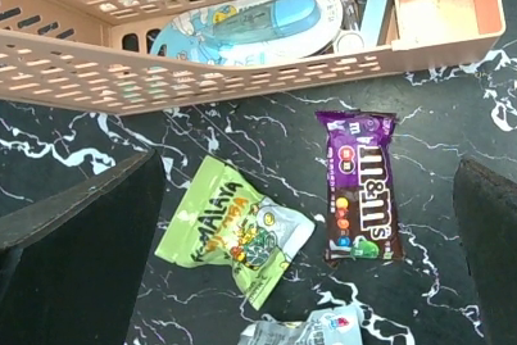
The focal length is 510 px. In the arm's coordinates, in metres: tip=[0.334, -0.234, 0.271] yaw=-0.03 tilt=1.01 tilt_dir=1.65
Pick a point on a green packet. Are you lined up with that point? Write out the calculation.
Green packet: at (225, 223)
Where the gripper would land if lowered vertically: (364, 170)
Gap right in the image ≈ -0.110 m
Gap up in the image ≈ -0.042 m
Image right, in the arm's axes = (cos(yaw), sin(yaw)) = (cos(-0.03), sin(-0.03)) = (1.000, -0.030)
Image up, in the arm's axes = (-sin(yaw), cos(yaw)) = (0.030, 1.000)
Move = gap right * image right + gap up * image up = -0.110 * (1.000, -0.030) + (-0.042) * (0.030, 1.000) = (-0.111, -0.039) m
Goal = tip + move = (0.334, -0.234) + (-0.111, -0.039) = (0.223, -0.273) m
Length of the move = sqrt((-0.111)^2 + (-0.039)^2) = 0.118 m
Lined up (within 0.02 m)? 0.118 >= 0.02, so no
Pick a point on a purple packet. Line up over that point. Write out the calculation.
Purple packet: at (362, 214)
Where the gripper would land if lowered vertically: (364, 170)
Gap right in the image ≈ -0.002 m
Gap up in the image ≈ -0.033 m
Image right, in the arm's axes = (cos(yaw), sin(yaw)) = (cos(-0.03), sin(-0.03)) = (1.000, -0.030)
Image up, in the arm's axes = (-sin(yaw), cos(yaw)) = (0.030, 1.000)
Move = gap right * image right + gap up * image up = -0.002 * (1.000, -0.030) + (-0.033) * (0.030, 1.000) = (-0.003, -0.033) m
Goal = tip + move = (0.334, -0.234) + (-0.003, -0.033) = (0.331, -0.267) m
Length of the move = sqrt((-0.003)^2 + (-0.033)^2) = 0.033 m
Lined up already (within 0.02 m)? 0.033 >= 0.02, so no
